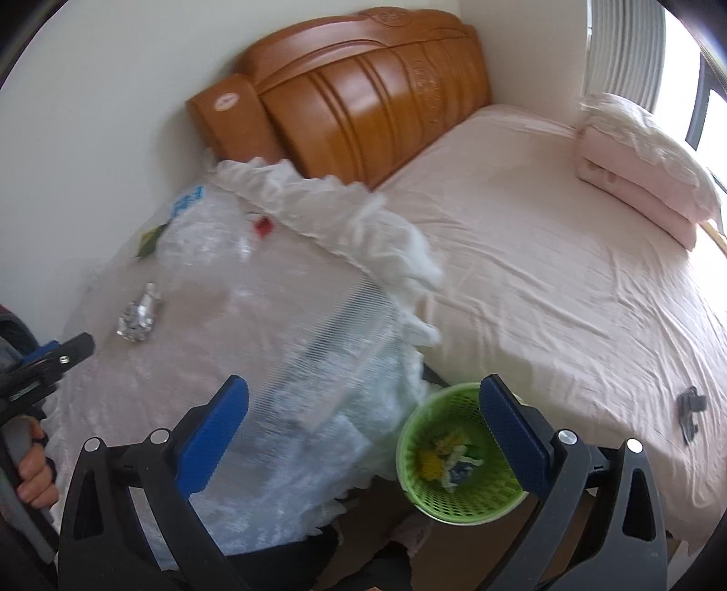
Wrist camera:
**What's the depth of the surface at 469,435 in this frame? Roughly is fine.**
~60 centimetres.

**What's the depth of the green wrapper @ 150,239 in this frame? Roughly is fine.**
~39 centimetres.

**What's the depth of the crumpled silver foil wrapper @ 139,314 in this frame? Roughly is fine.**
~28 centimetres.

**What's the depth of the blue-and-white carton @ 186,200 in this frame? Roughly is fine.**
~39 centimetres.

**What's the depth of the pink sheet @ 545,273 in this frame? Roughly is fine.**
~59 centimetres.

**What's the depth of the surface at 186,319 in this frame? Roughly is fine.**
~30 centimetres.

